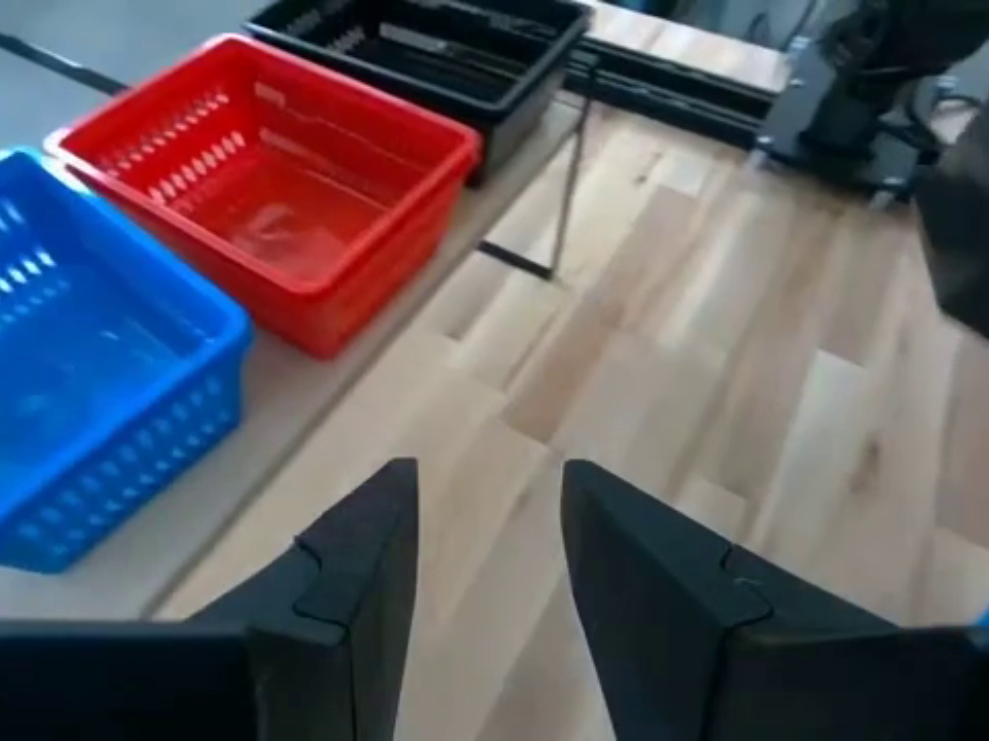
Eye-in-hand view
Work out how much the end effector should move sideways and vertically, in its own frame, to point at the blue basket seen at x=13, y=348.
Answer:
To center the blue basket seen at x=13, y=348 on the tool axis, the gripper moves 20.1 centimeters left and 3.3 centimeters down.
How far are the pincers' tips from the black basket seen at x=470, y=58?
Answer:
The distance separating the black basket seen at x=470, y=58 from the fingertips is 37.4 centimeters.
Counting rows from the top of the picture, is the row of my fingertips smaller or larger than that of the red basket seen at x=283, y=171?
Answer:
The row number is larger for the fingertips.
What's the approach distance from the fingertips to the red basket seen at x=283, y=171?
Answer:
For the fingertips to be even with the red basket seen at x=283, y=171, the arm must advance 28.6 centimeters.
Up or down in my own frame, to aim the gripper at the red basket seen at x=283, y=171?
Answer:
In the gripper's frame, the vertical direction toward the red basket seen at x=283, y=171 is up.
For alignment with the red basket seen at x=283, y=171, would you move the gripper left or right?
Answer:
The lateral correction needed for the red basket seen at x=283, y=171 is to the left.
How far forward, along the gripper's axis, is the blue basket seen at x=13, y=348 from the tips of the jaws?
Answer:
Depth-wise, along the approach, the blue basket seen at x=13, y=348 lies in front of the fingers by 18.3 centimeters.
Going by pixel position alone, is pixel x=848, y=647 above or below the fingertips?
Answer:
Pixel x=848, y=647 appears below the fingertips in the photo.
